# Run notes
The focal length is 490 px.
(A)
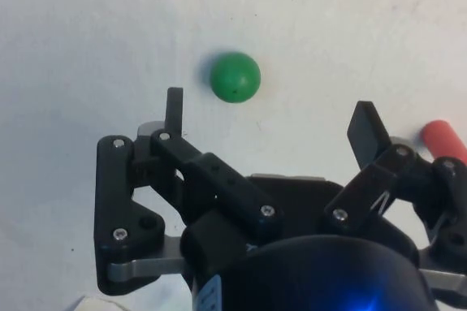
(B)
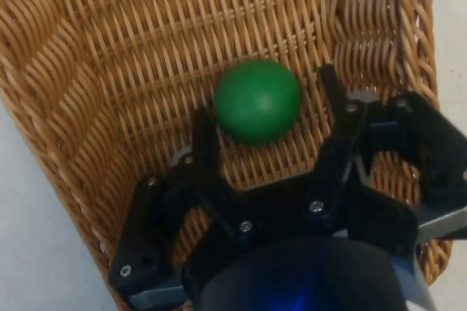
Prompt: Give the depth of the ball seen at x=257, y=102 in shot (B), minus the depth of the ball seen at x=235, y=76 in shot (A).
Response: -17 centimetres

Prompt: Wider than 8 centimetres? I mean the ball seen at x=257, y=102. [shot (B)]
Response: nope

